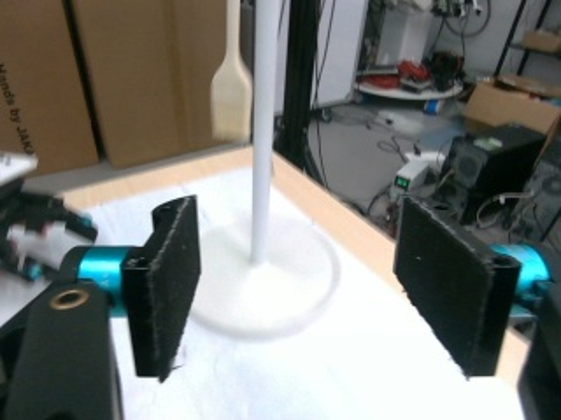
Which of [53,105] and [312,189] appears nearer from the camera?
[312,189]

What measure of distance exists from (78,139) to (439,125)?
2.170 metres

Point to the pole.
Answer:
(265, 132)

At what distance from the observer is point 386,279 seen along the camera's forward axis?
1.565ft

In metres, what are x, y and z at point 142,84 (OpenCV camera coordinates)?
(-0.628, -0.572, 1.701)

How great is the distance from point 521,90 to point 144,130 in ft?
7.283

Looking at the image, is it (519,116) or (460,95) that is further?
(460,95)

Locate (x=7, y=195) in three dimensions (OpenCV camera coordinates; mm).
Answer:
(-294, -16, 392)

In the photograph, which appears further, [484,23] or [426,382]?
[484,23]

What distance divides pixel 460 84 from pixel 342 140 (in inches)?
48.36

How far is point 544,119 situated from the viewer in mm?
2125

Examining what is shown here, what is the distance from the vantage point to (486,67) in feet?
9.593

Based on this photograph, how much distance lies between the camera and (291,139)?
135.9cm

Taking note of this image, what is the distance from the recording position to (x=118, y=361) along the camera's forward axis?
0.362m

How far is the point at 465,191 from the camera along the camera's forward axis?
1569 millimetres

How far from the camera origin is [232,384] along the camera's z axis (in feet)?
1.154

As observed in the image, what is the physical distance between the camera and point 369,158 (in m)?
2.132

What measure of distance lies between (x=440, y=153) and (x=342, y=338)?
2.010 meters
